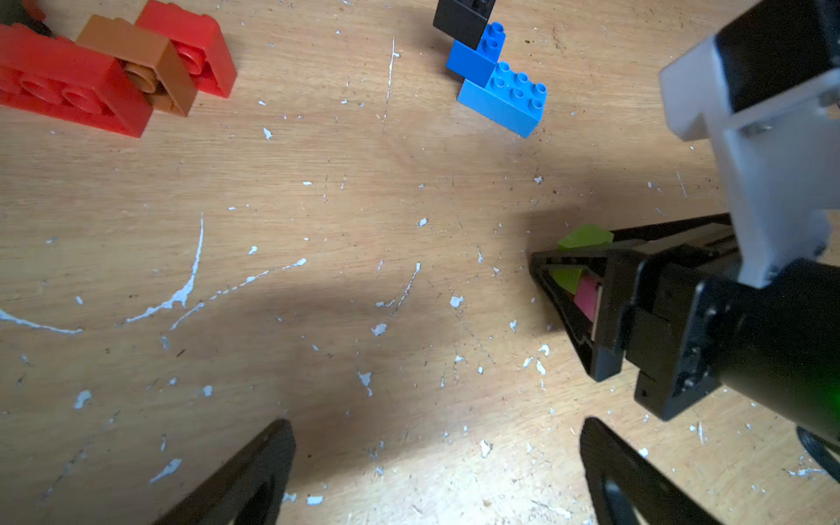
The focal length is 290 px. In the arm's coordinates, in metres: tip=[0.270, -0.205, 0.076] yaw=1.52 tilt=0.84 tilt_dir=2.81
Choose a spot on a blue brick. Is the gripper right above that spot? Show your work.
Blue brick: pixel (509, 101)
Where the gripper would land: (391, 408)
Error right in the image ≈ 0.074 m
Error up in the image ≈ 0.194 m
Image right, in the arm's axes = (cos(yaw), sin(yaw)) = (cos(1.52), sin(1.52)) = (0.051, 0.999)
Image up, in the arm's axes = (-sin(yaw), cos(yaw)) = (-0.999, 0.051)
Move = error right * image right + error up * image up = 0.074 * (0.051, 0.999) + 0.194 * (-0.999, 0.051) = (-0.190, 0.084) m
New position = tip + move = (0.270, -0.205) + (-0.190, 0.084) = (0.080, -0.121) m
Distance to move = sqrt((-0.190)^2 + 0.084^2) = 0.208 m
Lined up (within 0.02 m)? 0.208 >= 0.02, so no
